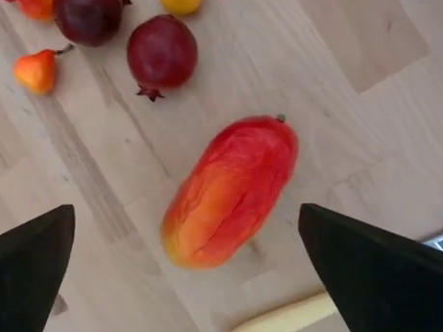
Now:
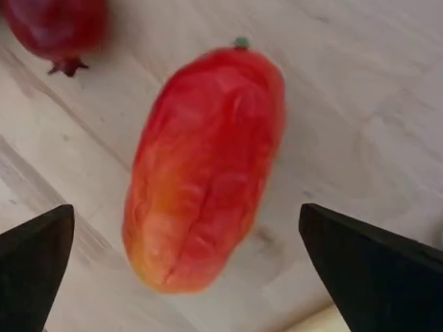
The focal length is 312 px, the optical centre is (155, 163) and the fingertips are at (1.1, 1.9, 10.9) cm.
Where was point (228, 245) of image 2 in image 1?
[242, 239]
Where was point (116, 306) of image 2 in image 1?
[124, 279]
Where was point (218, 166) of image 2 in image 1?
[252, 187]
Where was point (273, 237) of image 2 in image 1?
[259, 247]
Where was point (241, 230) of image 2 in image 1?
[252, 230]
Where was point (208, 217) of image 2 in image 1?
[236, 217]
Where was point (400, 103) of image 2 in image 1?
[360, 178]
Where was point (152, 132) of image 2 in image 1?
[212, 155]
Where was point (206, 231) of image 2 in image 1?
[232, 225]
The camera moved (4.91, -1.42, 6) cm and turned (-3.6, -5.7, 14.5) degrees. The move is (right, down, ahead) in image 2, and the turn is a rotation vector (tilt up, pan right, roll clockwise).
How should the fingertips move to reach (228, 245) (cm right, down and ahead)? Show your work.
Match in image 1: (242, 239)
Lens distortion: small
With the camera's turn undone = (242, 239) rotated by (3.6, 5.7, -14.5) degrees = (289, 192)
Disparity in x = 289 − 228 = 61 px
Pixels from centre = 289 − 155 = 134 px
Depth = (focal length × move right − pixels from centre × move ahead) / disparity = (312 × 4.91 − 134 × 6) / 61 = (1531.92 − 804) / 61 = 727.92 / 61 = 11.9 cm
Right of the camera = (x − centre x) × depth / focal length = (228 − 155) × 11.9 / 312 = 2.8 cm
Down from the camera = (y − centre y) × depth / focal length = (245 − 163) × 11.9 / 312 = 3.1 cm
From the fingertips = (right, down, depth) − fingertips = (2.8, 3.1, 11.9) − (1.1, 1.9, 10.9) = (1.7, 1.2, 1.0) cm
If I closed now, would that point be between the fingertips? maybe
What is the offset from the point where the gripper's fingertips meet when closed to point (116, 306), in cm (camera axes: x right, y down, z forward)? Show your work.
Match in image 1: (124, 279)
Lens distortion: small
With the camera's turn undone = (124, 279) rotated by (3.6, 5.7, -14.5) degrees = (182, 257)
Disparity in x = 182 − 116 = 66 px
Pixels from centre = 182 − 155 = 27 px
Depth = (focal length × move right − pixels from centre × move ahead) / disparity = (312 × 4.91 − 27 × 6) / 66 = (1531.92 − 162) / 66 = 1369.92 / 66 = 20.8 cm
Right of the camera = (x − centre x) × depth / focal length = (116 − 155) × 20.8 / 312 = -2.6 cm
Down from the camera = (y − centre y) × depth / focal length = (306 − 163) × 20.8 / 312 = 9.5 cm
From the fingertips = (right, down, depth) − fingertips = (-2.6, 9.5, 20.8) − (1.1, 1.9, 10.9) = (-3.7, 7.6, 9.9) cm
If I closed now, would that point be between the fingertips? no
